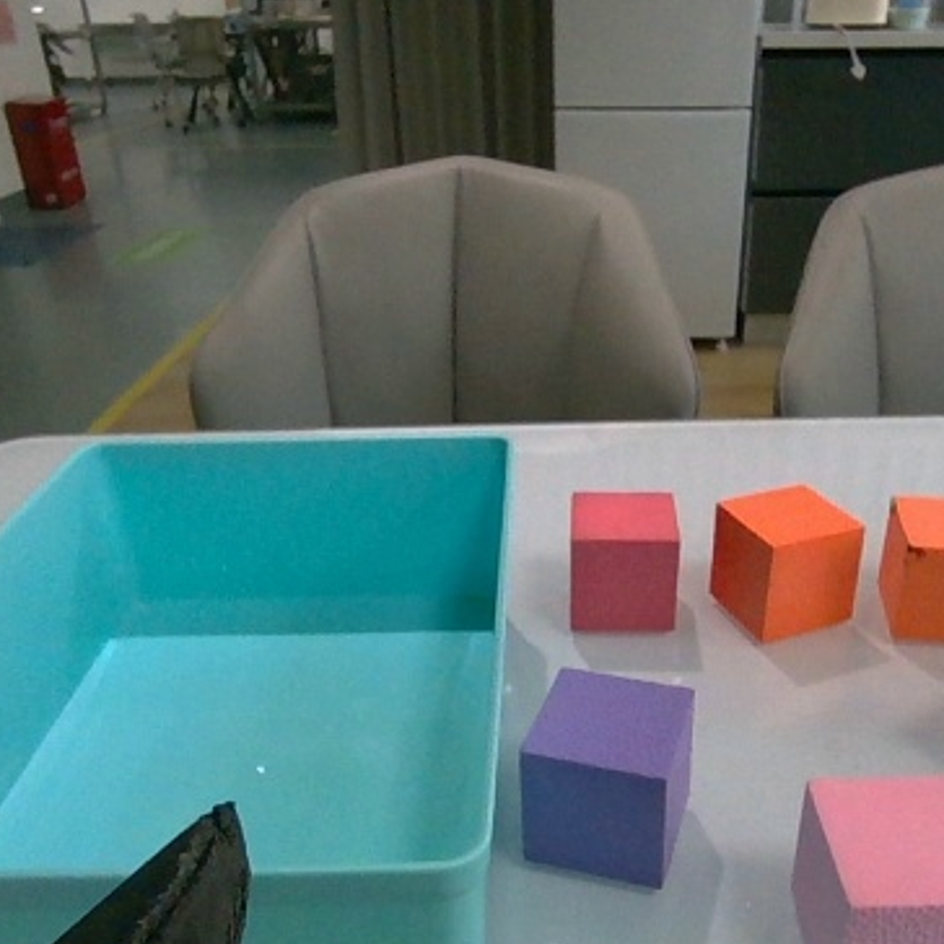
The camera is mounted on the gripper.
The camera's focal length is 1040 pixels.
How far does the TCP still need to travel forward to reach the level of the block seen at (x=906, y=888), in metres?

0.164

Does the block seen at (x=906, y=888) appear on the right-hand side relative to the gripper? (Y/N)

Y

